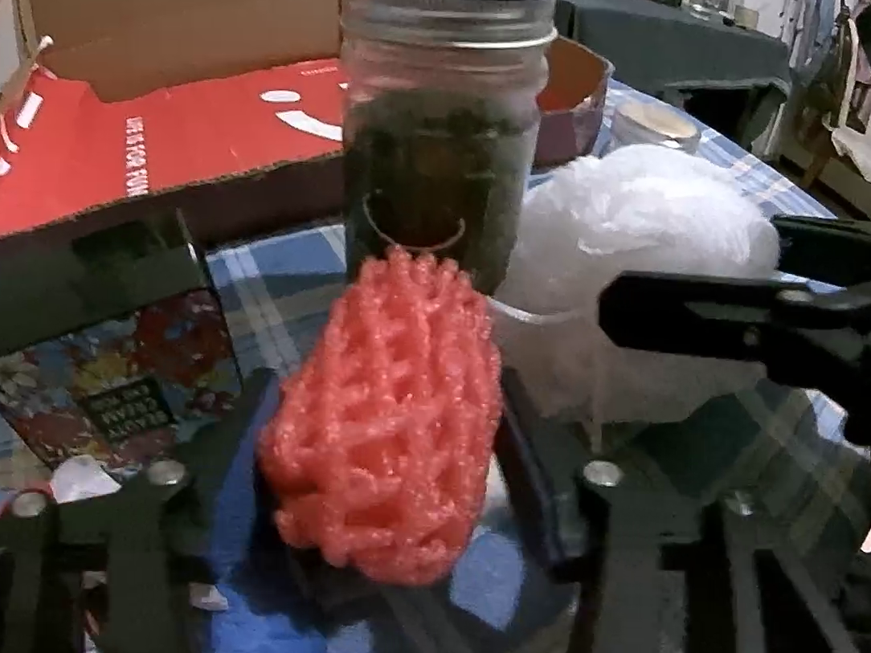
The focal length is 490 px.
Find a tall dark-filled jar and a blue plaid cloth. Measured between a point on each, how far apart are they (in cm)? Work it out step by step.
Tall dark-filled jar: at (442, 51), depth ≈ 10.3 cm
Blue plaid cloth: at (468, 652), depth ≈ 9.4 cm
Difference across the image ≈ 14.7 cm
Depth difference = 10.3 − 9.4 = 0.9 cm
Distance = √(difference across the image² + depth difference²) = √(14.7² + 0.9²) = 14.7 cm
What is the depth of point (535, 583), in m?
0.110
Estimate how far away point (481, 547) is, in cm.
11.9
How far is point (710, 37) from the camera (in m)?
0.973
